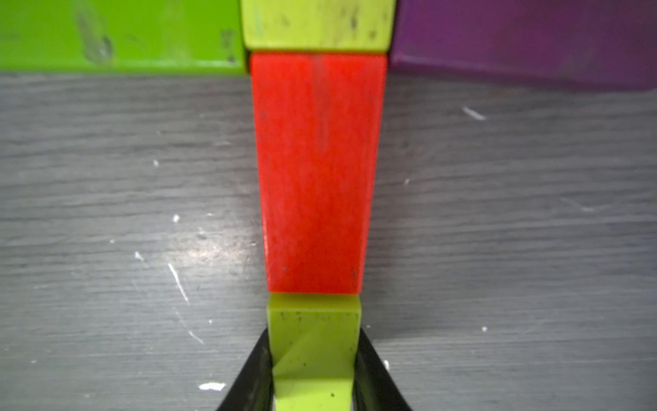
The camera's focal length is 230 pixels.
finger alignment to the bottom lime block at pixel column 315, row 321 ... Left: 0.001 m, up: 0.027 m
